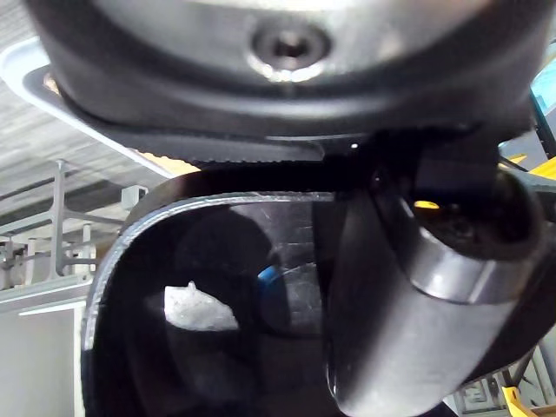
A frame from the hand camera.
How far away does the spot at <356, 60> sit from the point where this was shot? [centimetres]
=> 4.2
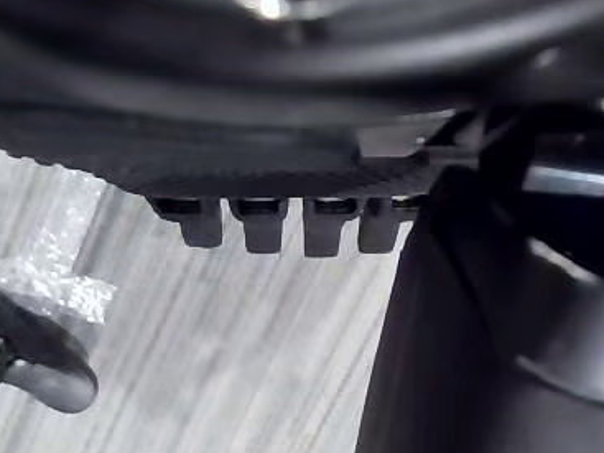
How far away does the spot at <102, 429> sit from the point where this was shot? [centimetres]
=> 67.5
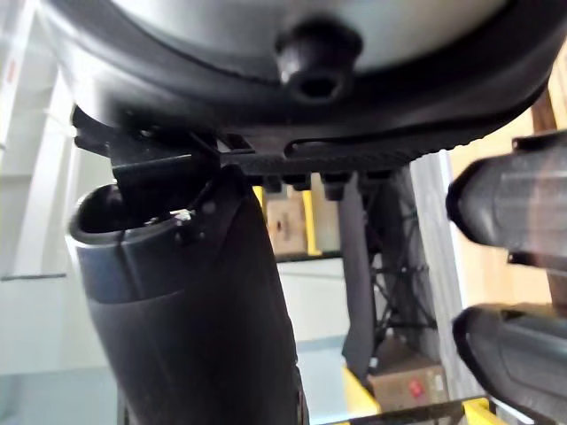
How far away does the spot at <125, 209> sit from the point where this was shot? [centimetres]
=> 7.1
